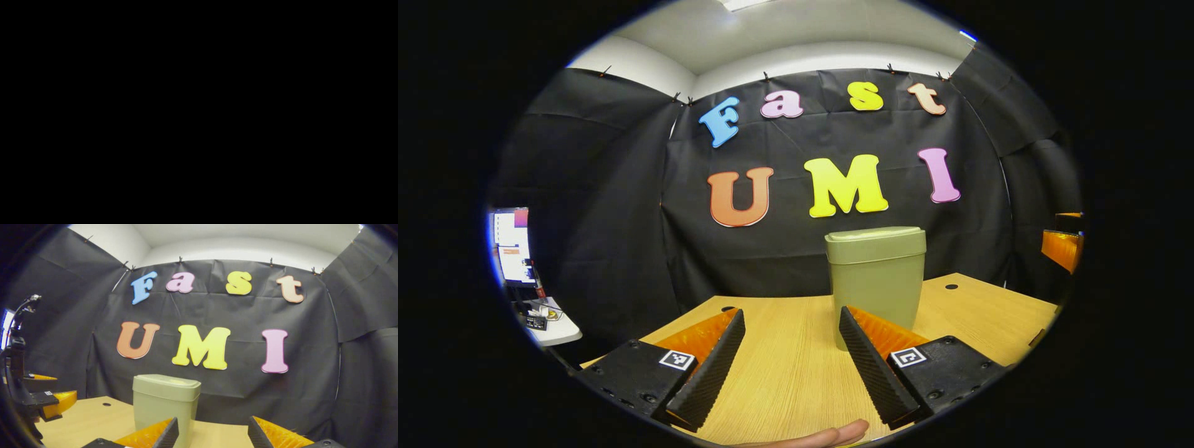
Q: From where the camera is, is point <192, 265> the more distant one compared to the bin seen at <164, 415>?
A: yes
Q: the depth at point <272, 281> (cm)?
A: 93.5 cm
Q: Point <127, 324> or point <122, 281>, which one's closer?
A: point <127, 324>
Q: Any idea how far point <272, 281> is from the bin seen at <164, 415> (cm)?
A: 114.9 cm
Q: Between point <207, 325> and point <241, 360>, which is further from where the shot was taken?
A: point <207, 325>
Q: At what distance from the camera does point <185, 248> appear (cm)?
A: 136.1 cm
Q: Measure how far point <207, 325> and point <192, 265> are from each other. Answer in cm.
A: 71.6 cm
